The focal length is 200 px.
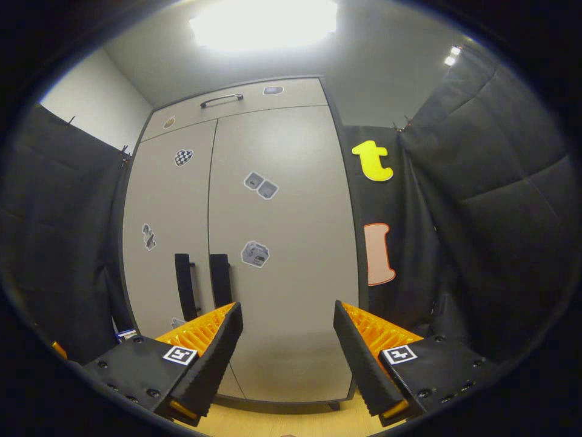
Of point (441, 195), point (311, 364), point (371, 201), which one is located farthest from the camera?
point (371, 201)

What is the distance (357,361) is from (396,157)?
95.9 cm

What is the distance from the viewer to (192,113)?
0.396 meters

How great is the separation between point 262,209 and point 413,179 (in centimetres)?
74.8

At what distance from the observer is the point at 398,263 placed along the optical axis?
707mm

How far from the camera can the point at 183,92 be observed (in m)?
1.515

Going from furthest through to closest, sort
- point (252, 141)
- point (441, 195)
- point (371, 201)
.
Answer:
1. point (371, 201)
2. point (441, 195)
3. point (252, 141)

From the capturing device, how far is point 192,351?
0.217ft

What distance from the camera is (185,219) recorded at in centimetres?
32.1

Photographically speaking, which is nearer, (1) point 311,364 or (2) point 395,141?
(1) point 311,364

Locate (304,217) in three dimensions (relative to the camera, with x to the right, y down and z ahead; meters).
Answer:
(0.021, -0.002, 0.301)

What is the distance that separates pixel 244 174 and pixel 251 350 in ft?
1.178

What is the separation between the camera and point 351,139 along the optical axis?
0.896 metres

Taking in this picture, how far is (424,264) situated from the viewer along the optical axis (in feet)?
2.106

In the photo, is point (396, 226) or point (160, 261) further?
point (396, 226)

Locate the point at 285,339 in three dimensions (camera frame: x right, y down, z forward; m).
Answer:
(-0.009, 0.227, 0.266)

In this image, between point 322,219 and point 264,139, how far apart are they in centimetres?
20.2

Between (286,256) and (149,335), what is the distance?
0.416 metres

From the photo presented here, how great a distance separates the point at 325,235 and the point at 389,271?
591 mm

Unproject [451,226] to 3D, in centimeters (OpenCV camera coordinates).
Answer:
(58.0, 2.7, 53.2)

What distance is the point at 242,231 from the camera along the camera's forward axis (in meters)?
0.305

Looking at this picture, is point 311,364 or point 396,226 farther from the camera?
point 396,226

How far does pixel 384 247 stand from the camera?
0.739m
